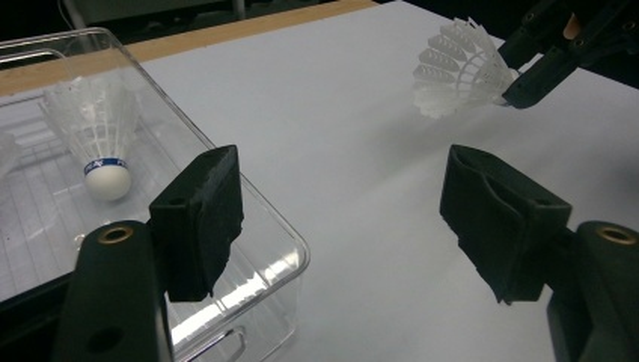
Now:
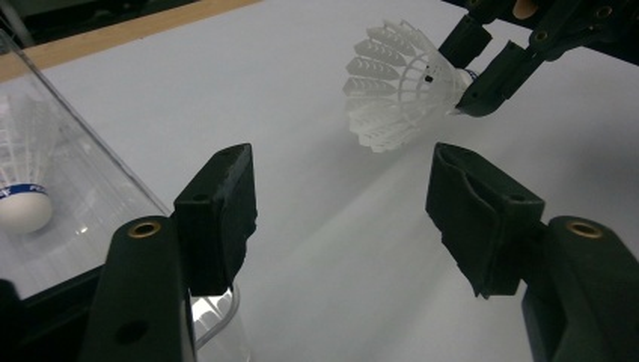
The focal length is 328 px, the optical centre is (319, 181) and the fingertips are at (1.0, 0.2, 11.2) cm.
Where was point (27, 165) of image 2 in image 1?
[116, 143]
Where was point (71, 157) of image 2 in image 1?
[144, 142]
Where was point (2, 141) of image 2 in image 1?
[101, 120]
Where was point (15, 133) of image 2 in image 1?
[111, 115]
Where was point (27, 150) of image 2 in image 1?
[117, 130]
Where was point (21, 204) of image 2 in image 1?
[109, 175]
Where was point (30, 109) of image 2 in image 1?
[123, 96]
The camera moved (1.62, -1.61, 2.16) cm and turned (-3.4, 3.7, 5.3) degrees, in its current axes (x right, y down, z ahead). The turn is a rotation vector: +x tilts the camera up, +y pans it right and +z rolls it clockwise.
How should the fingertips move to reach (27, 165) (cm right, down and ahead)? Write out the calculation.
In image 1: (116, 143)
Lens distortion: small
With the camera's turn undone = (116, 143) rotated by (3.4, -3.7, -5.3) degrees = (80, 142)
Shift in x = 80 - 27 = 53 px
Pixels from centre = 80 - 319 = -239 px
Depth = (focal length * move right - pixels from centre * move ahead) / shift = (328 * 1.62 - (-239) * 2.16) / 53 = (531.36 - (-516.24)) / 53 = 1047.6 / 53 = 19.8 cm
Right of the camera ≈ -17.8 cm
Down from the camera ≈ -1.0 cm
From the fingertips = (right, down, depth) - fingertips = (-17.8, -1.0, 19.8) - (1.0, 0.2, 11.2) = (-18.8, -1.2, 8.6) cm
Would the fingertips close on that exact spot? no
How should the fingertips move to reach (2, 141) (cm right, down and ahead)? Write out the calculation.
In image 1: (101, 120)
Lens distortion: small
With the camera's turn undone = (101, 120) rotated by (3.4, -3.7, -5.3) degrees = (60, 119)
Shift in x = 60 - 2 = 58 px
Pixels from centre = 60 - 319 = -259 px
Depth = (focal length * move right - pixels from centre * move ahead) / shift = (328 * 1.62 - (-259) * 2.16) / 58 = (531.36 - (-559.44)) / 58 = 1090.8 / 58 = 18.8 cm
Right of the camera ≈ -18.4 cm
Down from the camera ≈ -2.3 cm
From the fingertips = (right, down, depth) - fingertips = (-18.4, -2.3, 18.8) - (1.0, 0.2, 11.2) = (-19.4, -2.5, 7.6) cm
Would the fingertips close on that exact spot? no
